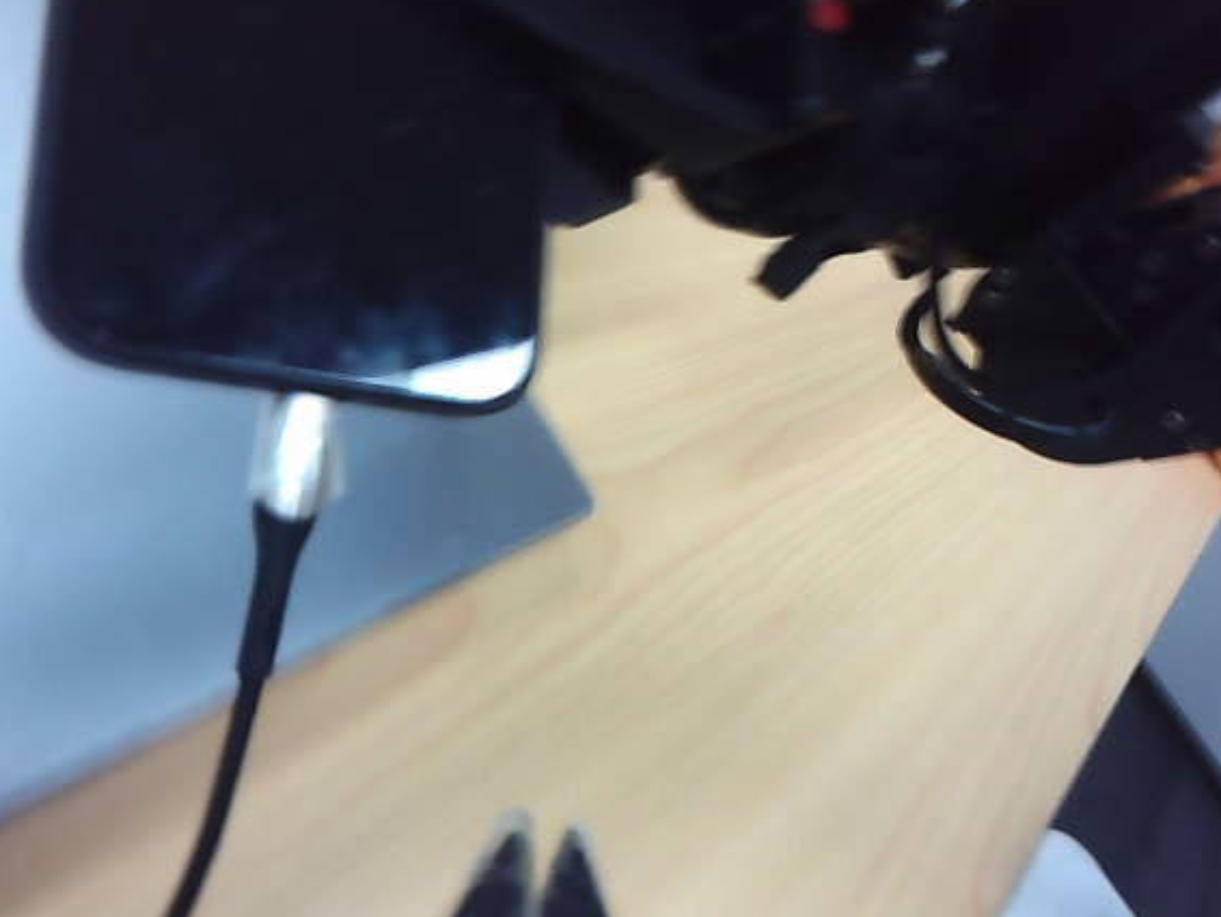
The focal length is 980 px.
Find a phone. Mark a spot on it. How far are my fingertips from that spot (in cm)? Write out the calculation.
Where the fingertips would meet: pixel (537, 867), depth: about 9.5 cm
Phone: pixel (285, 175), depth: about 14.2 cm
Forward = object depth - fingertip depth = 14.2 - 9.5 = 4.7 cm
Right of the fingertips: about -4.1 cm
Down from the fingertips: about -8.1 cm
Distance = sqrt(forward^2 + right^2 + down^2) = sqrt(4.7^2 + (-4.1)^2 + (-8.1)^2) = 10.2 cm
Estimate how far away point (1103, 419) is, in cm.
22.7
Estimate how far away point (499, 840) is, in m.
0.26
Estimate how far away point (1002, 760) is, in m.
0.41
